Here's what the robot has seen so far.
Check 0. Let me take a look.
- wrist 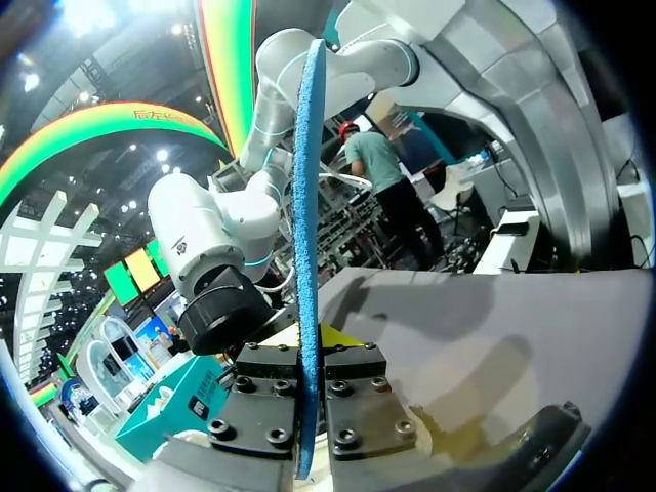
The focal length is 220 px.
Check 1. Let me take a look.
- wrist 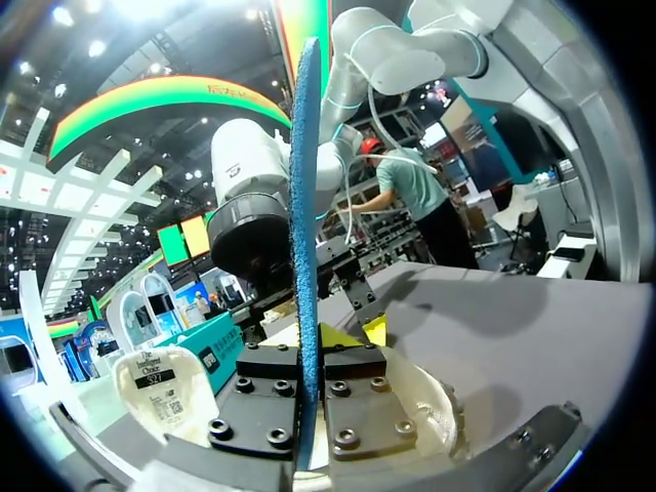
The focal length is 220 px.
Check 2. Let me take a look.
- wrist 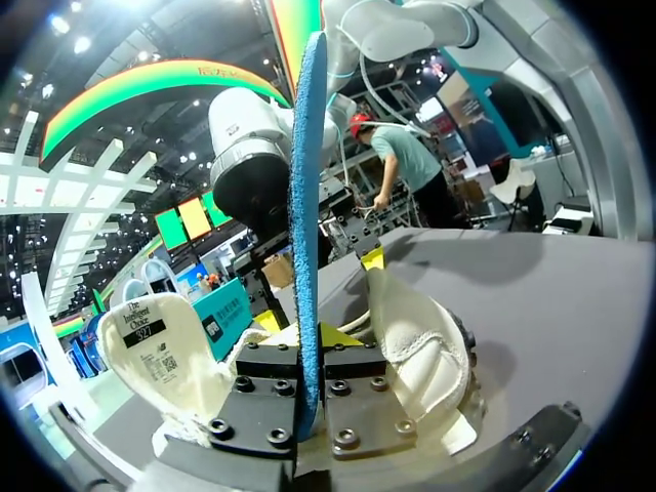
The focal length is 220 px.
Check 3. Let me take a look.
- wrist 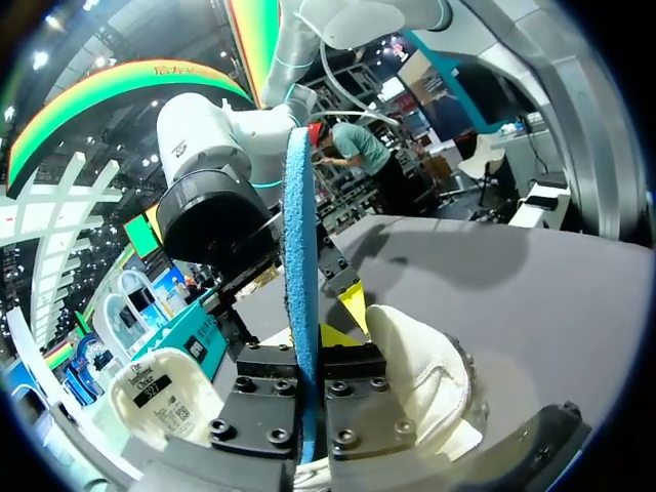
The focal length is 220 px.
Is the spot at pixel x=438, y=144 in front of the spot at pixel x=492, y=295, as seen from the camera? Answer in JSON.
{"value": false}
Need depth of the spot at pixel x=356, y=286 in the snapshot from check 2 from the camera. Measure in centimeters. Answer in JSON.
{"value_cm": 48.3}
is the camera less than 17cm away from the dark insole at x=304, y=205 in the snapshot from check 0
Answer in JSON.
{"value": true}
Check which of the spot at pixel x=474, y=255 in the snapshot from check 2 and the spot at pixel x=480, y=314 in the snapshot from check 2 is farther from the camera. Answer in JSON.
{"value": "spot at pixel x=474, y=255 in the snapshot from check 2"}
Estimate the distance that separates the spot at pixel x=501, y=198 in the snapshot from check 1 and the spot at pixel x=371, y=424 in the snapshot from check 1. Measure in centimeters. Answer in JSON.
{"value_cm": 399.0}
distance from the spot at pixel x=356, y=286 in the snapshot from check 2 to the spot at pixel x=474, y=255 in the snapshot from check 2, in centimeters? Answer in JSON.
{"value_cm": 26.8}
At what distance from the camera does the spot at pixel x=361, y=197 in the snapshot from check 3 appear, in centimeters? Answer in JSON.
{"value_cm": 233.3}
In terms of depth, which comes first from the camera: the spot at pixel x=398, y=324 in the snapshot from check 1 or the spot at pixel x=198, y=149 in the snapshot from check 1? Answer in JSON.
{"value": "spot at pixel x=398, y=324 in the snapshot from check 1"}
